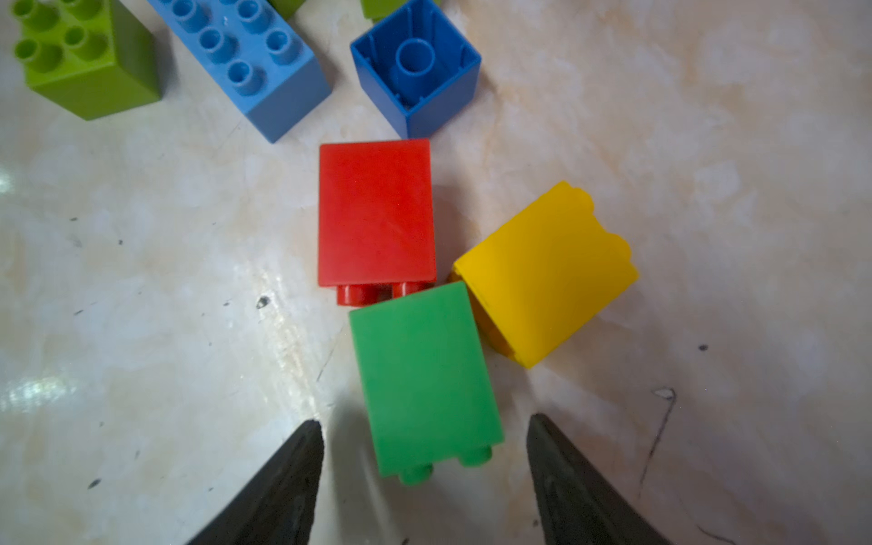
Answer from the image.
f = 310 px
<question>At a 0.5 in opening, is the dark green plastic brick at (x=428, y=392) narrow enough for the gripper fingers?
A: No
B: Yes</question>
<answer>A</answer>
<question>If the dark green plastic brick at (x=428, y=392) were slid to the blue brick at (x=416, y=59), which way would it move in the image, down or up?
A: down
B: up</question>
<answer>B</answer>
